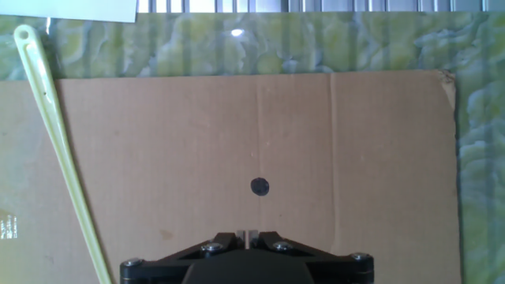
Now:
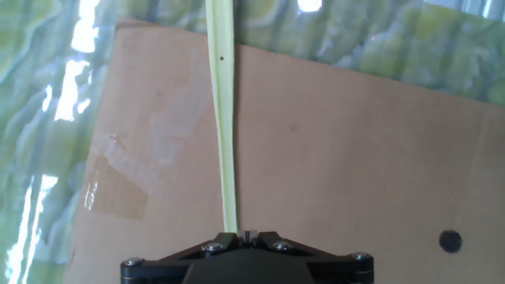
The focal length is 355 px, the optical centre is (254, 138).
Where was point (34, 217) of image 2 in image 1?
out of view
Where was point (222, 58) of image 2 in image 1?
[45, 93]
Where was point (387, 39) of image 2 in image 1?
[172, 47]
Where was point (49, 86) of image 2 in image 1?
out of view
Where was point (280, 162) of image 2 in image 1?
[113, 161]
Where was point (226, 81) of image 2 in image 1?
[52, 110]
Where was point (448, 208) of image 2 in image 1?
[250, 161]
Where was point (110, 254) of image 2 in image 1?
out of view
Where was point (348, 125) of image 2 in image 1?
[158, 118]
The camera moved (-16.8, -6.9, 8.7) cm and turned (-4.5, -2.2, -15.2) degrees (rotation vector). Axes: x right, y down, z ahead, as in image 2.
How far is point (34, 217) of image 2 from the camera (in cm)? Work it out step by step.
In image 1: out of view, so can't triangulate
Depth by eye ~ 35.1 cm
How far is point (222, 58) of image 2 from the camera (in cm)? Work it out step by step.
In image 1: (45, 93)
Lens distortion: small
Corrected for the turn = (45, 93) rotated by (4.5, 2.2, 15.2) degrees = (82, 14)
Shift in x = 82 - 222 = -140 px
Pixels from centre = 82 - 254 = -172 px
Depth = (focal length * move right - pixels from centre * move ahead) / shift = (355 * (-16.8) - (-172) * 8.7) / (-140) = (-5964 - (-1496.4)) / (-140) = -4467.6 / (-140) = 31.9 cm
